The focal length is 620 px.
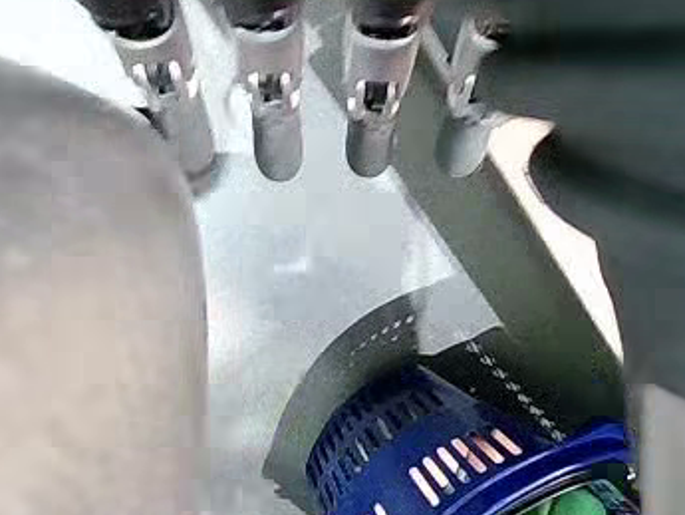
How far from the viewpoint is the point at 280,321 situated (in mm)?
741

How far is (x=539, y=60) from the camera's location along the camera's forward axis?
2.09 inches

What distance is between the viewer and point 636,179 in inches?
2.09

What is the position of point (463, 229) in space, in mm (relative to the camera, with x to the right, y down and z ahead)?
(128, -27, 672)

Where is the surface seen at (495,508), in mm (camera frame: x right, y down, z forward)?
(110, 181, 436)

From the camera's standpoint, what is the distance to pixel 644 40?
0.045 metres

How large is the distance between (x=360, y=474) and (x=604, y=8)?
58.2 centimetres

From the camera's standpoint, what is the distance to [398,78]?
19.5cm

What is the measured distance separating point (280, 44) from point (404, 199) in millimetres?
539

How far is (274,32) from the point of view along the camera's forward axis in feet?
0.549

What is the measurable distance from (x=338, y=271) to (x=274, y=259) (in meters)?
0.076

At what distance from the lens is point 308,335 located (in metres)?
0.753

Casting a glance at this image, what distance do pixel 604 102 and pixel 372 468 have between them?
0.564 m

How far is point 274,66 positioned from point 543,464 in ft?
1.271

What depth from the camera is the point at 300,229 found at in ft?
2.305

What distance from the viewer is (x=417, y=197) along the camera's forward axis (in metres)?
0.682

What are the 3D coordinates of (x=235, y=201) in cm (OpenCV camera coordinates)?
(-11.7, -5.8, 68.3)
